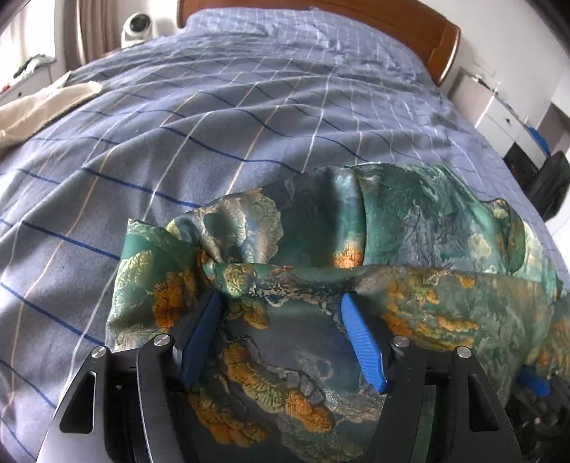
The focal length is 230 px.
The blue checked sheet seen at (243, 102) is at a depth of 22 cm.
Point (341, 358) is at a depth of 9 cm.
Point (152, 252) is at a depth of 9 cm.
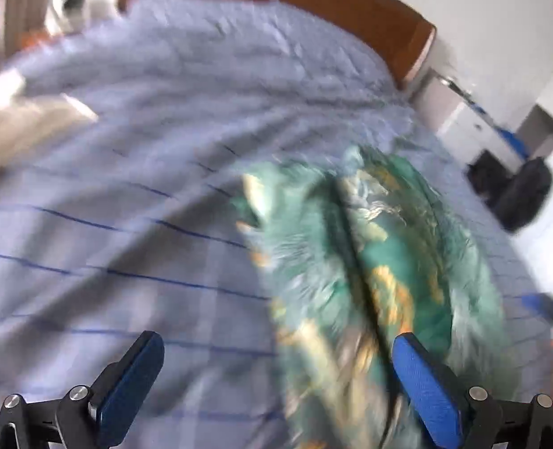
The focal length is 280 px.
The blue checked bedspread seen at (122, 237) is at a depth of 20 cm.
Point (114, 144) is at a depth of 26 cm.
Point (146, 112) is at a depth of 33 cm.
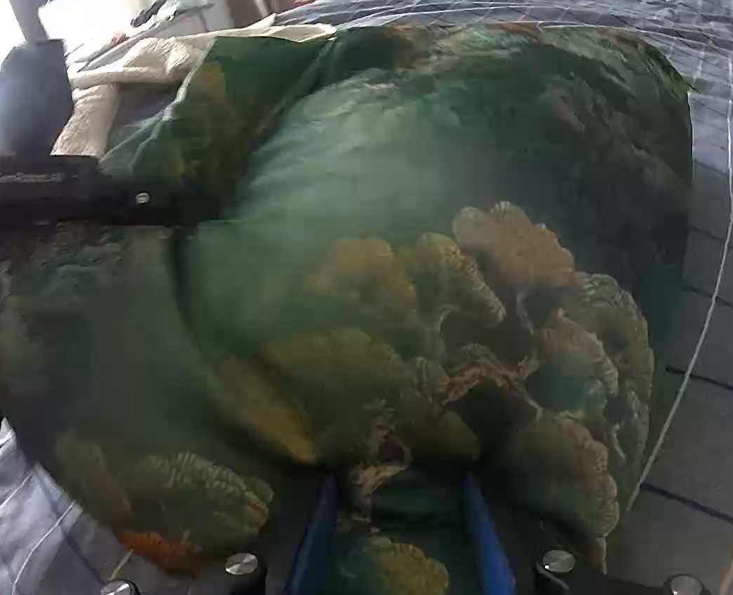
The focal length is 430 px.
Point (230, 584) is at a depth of 6 cm.
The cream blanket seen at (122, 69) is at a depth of 48 cm.
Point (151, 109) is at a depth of 49 cm.
